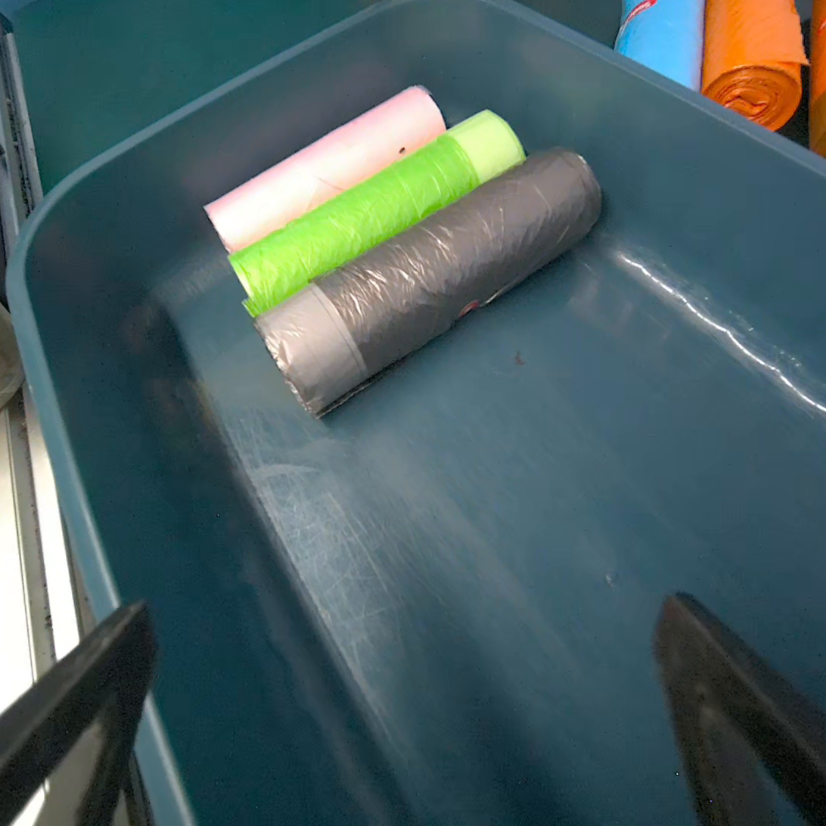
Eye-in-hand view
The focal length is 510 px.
Which side of the frame, left or right, is free of the blue roll at (662, 17)? Answer in JSON.
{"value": "left"}
In Hebrew reading order, which of the blue roll at (662, 17) or the green roll at (476, 150) would be read last? Answer in JSON.
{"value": "the green roll"}
